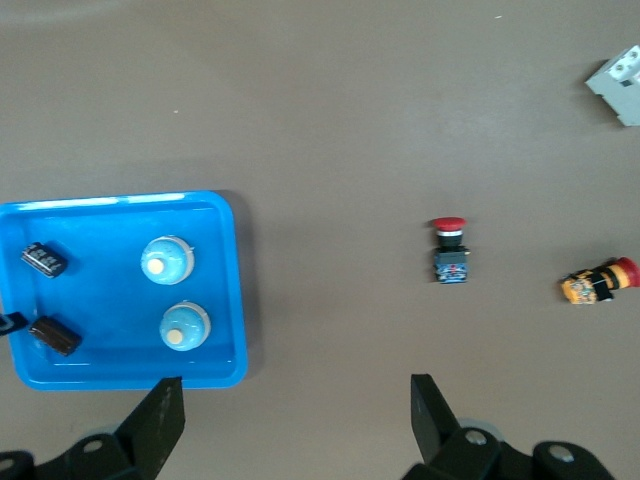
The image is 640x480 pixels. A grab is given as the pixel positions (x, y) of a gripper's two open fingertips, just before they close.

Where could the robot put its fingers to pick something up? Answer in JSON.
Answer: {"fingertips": [[425, 249], [472, 248]]}

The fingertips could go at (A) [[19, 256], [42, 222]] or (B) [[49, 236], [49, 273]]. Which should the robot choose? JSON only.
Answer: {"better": "B", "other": "slips"}

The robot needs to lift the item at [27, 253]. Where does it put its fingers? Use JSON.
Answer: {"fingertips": [[35, 229], [68, 286]]}

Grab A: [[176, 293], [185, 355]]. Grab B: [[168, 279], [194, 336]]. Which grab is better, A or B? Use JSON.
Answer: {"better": "A", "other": "finger_hits_object"}

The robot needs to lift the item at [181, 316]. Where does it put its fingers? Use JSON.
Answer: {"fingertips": [[165, 301], [208, 346]]}

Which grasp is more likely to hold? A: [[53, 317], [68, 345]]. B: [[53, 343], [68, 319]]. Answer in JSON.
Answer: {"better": "B", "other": "too_narrow"}

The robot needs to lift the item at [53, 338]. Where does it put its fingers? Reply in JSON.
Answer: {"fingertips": [[47, 307], [74, 356]]}

